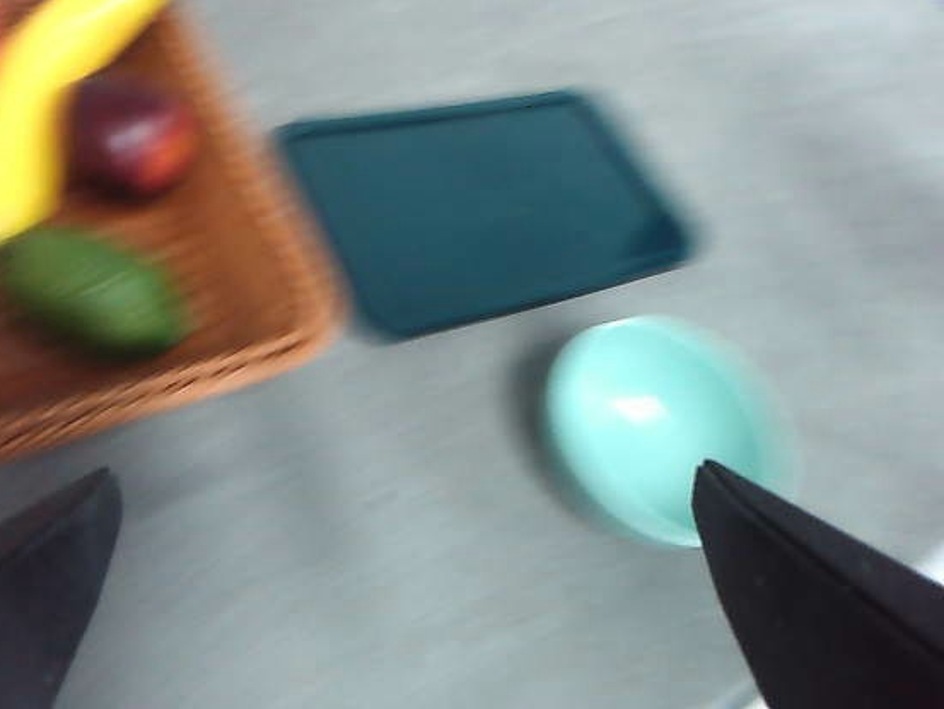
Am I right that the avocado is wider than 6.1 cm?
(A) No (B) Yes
(A)
